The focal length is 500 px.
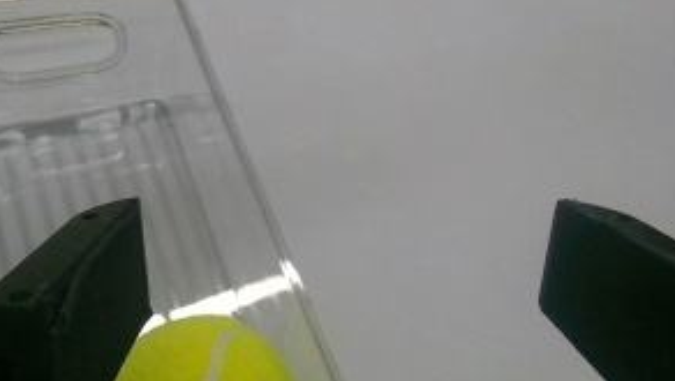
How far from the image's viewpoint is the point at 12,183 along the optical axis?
219mm

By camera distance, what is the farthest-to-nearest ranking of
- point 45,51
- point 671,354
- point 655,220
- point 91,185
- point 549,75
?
1. point 549,75
2. point 655,220
3. point 45,51
4. point 91,185
5. point 671,354

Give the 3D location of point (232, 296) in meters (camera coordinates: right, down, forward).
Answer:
(-0.048, 0.049, 0.225)

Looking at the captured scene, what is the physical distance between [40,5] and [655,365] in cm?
22.2

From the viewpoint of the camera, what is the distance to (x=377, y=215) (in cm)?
26.8

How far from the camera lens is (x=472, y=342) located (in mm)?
249

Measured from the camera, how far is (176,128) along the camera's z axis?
0.257 meters

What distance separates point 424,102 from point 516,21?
0.394ft

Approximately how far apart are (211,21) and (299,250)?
0.150 m

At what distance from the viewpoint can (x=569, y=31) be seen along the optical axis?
0.394m

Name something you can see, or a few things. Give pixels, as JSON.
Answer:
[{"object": "clear plastic tray", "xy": [47, 116]}]

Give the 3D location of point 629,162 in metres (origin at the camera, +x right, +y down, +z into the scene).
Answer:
(0.191, -0.018, 0.348)

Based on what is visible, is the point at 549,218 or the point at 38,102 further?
the point at 549,218

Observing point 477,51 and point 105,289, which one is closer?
point 105,289

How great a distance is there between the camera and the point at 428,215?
278mm

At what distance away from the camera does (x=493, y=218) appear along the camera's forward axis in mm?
291

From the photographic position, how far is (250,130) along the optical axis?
27.0cm

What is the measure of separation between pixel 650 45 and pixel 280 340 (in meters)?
0.375
